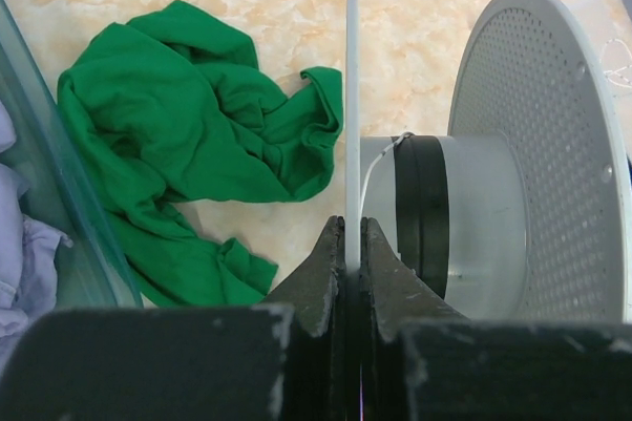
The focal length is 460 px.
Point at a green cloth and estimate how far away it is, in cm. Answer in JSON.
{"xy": [188, 127], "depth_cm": 35.4}
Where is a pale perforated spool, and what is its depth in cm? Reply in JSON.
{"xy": [531, 95], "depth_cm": 14.9}
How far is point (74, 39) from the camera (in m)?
0.393
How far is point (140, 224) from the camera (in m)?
0.326
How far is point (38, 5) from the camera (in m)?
0.389
